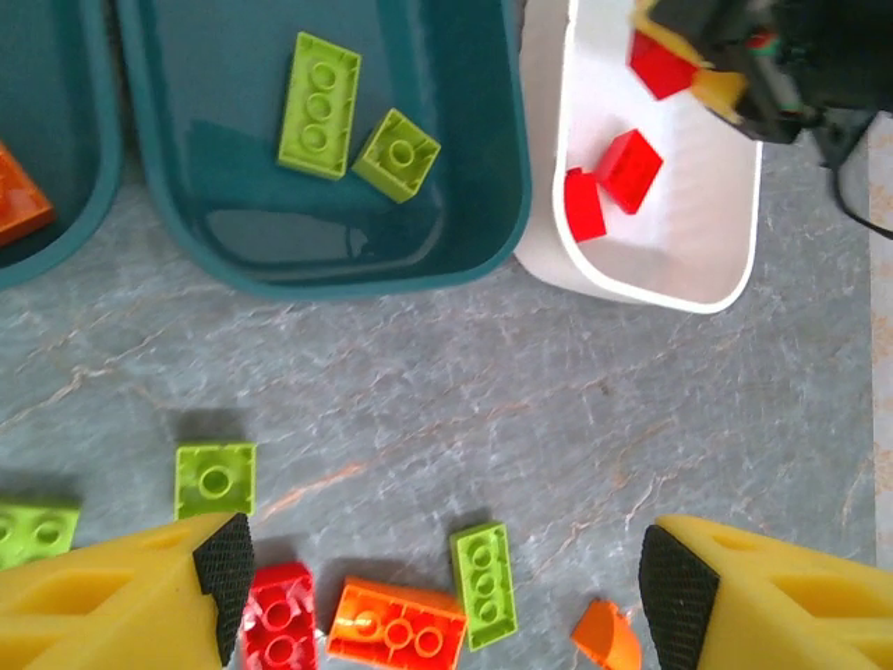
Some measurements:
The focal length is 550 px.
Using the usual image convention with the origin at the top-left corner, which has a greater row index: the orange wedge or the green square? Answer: the orange wedge
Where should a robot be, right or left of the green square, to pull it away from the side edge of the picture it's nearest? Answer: right
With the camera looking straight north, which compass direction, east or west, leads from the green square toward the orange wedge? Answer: east
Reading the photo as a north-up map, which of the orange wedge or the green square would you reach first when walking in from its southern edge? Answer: the orange wedge
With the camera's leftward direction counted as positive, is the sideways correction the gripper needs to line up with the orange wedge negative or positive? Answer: negative
